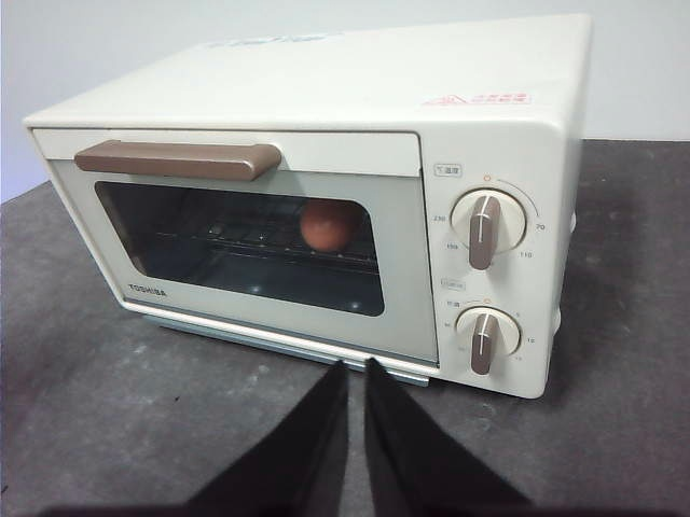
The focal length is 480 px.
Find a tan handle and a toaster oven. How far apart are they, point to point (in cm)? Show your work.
Tan handle: pixel (183, 161), depth ≈ 26.6 cm
Toaster oven: pixel (353, 198), depth ≈ 27.1 cm
Offset in the image plane ≈ 9.4 cm
Depth offset = 27.1 - 26.6 = 0.5 cm
Straight-line distance = √(offset in the image plane² + depth offset²) = √(9.4² + 0.5²) = 9.4 cm
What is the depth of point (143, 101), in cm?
33.1
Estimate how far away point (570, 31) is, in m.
0.317
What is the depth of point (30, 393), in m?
0.409
